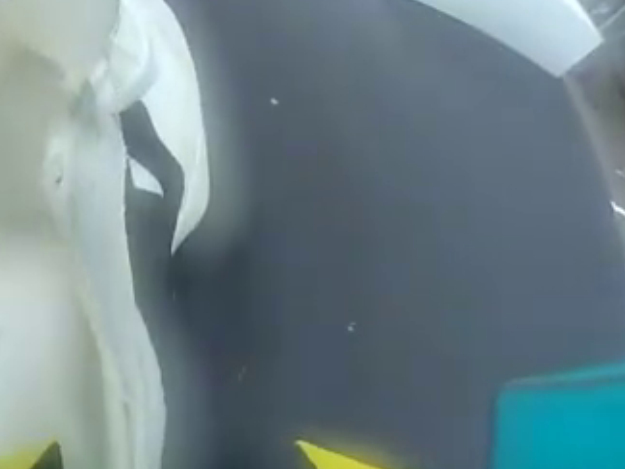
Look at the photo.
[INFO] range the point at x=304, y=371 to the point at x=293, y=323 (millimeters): 22
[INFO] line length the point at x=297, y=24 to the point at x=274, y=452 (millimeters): 251
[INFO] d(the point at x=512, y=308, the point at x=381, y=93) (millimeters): 157
